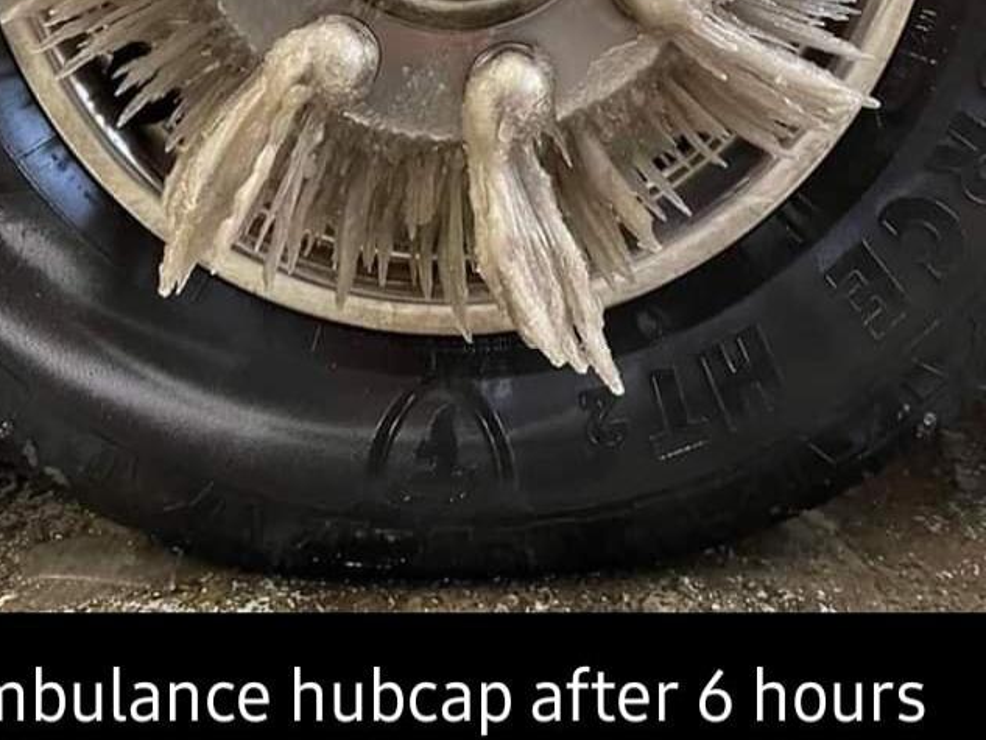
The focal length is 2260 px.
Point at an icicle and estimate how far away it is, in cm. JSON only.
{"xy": [528, 217], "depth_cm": 73.3}
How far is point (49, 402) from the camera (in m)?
0.87
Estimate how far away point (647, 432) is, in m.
0.88
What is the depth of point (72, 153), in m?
0.86
